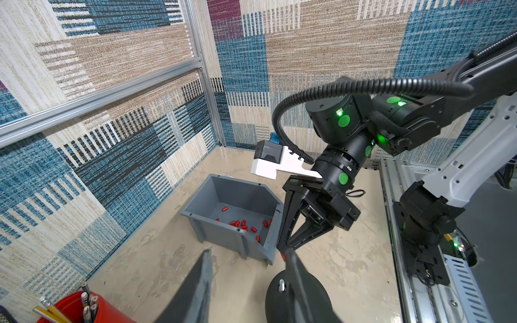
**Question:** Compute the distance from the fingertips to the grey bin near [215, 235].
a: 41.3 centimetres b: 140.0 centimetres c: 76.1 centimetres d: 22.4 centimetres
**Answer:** a

